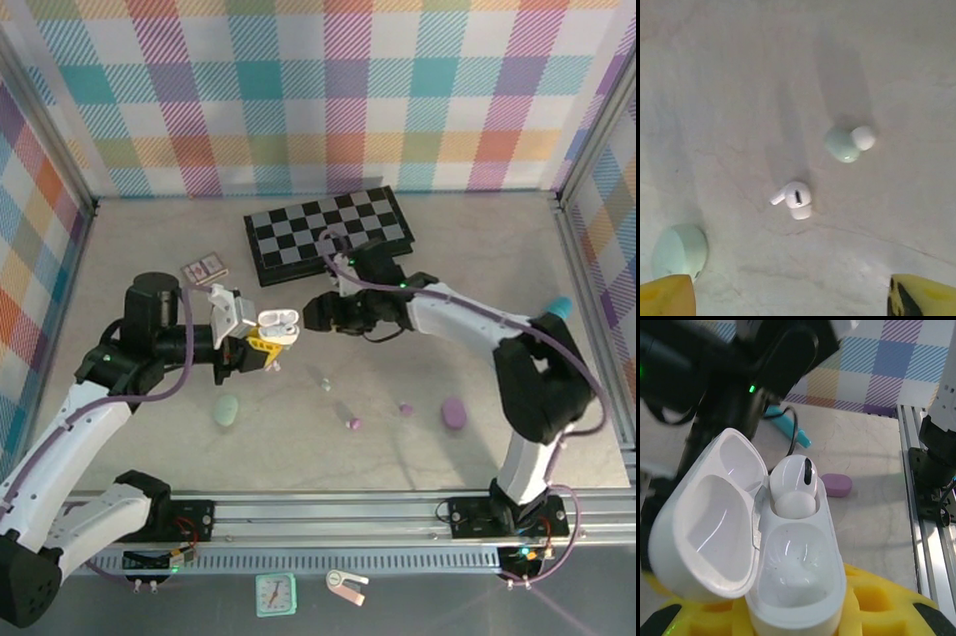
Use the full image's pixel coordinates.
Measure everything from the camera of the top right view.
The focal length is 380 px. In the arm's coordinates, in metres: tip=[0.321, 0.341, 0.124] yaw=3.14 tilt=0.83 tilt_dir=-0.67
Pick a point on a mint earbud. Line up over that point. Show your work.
Mint earbud: pixel (848, 142)
Going straight down, the gripper lands at: (944, 227)
Gap right in the image ≈ -0.043 m
Gap up in the image ≈ 0.041 m
Image right, in the arm's axes = (cos(yaw), sin(yaw)) = (cos(3.14), sin(3.14)) = (-1.000, 0.002)
Image up, in the arm's axes = (-sin(yaw), cos(yaw)) = (-0.002, -1.000)
Move = gap right × image right + gap up × image up = -0.043 × (-1.000, 0.002) + 0.041 × (-0.002, -1.000) = (0.043, -0.041) m
Target = tip + move = (0.321, 0.341) + (0.043, -0.041) = (0.364, 0.300) m
Distance to move = √(0.043² + (-0.041)²) = 0.059 m
Lined up already (within 0.02 m)? 0.059 ≥ 0.02, so no
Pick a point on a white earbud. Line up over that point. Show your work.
White earbud: pixel (794, 199)
Going straight down, the gripper lands at: (944, 227)
Gap right in the image ≈ -0.081 m
Gap up in the image ≈ 0.009 m
Image right, in the arm's axes = (cos(yaw), sin(yaw)) = (cos(3.14), sin(3.14)) = (-1.000, 0.002)
Image up, in the arm's axes = (-sin(yaw), cos(yaw)) = (-0.002, -1.000)
Move = gap right × image right + gap up × image up = -0.081 × (-1.000, 0.002) + 0.009 × (-0.002, -1.000) = (0.081, -0.009) m
Target = tip + move = (0.321, 0.341) + (0.081, -0.009) = (0.402, 0.332) m
Distance to move = √(0.081² + (-0.009)²) = 0.081 m
Lined up already (within 0.02 m)? 0.081 ≥ 0.02, so no
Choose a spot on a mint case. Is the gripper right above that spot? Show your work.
Mint case: pixel (679, 250)
Going straight down, the gripper lands at: (944, 227)
Gap right in the image ≈ -0.184 m
Gap up in the image ≈ -0.035 m
Image right, in the arm's axes = (cos(yaw), sin(yaw)) = (cos(3.14), sin(3.14)) = (-1.000, 0.002)
Image up, in the arm's axes = (-sin(yaw), cos(yaw)) = (-0.002, -1.000)
Move = gap right × image right + gap up × image up = -0.184 × (-1.000, 0.002) + (-0.035) × (-0.002, -1.000) = (0.184, 0.035) m
Target = tip + move = (0.321, 0.341) + (0.184, 0.035) = (0.505, 0.376) m
Distance to move = √(0.184² + 0.035²) = 0.187 m
Lined up (within 0.02 m)? 0.187 ≥ 0.02, so no
